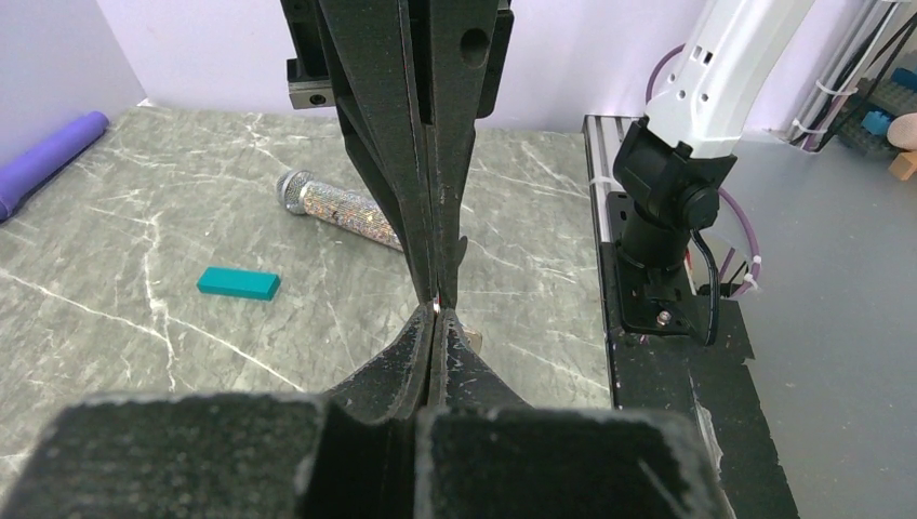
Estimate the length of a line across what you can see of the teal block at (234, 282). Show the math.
Physical size ≈ 8.0 cm
Edges: (199, 279), (277, 287)
Size in the image = sqrt((277 - 199)^2 + (287 - 279)^2) = 78 px
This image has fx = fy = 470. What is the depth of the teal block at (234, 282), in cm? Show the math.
Depth = focal length * physical size / size in the image = 470 * 8.0 / 78 = 48.2 cm
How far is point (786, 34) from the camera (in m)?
0.309
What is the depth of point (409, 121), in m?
0.128
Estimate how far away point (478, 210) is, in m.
0.552
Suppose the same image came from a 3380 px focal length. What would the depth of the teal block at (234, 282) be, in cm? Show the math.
Depth = focal length * physical size / size in the image = 3380 * 8.0 / 78 = 346.7 cm
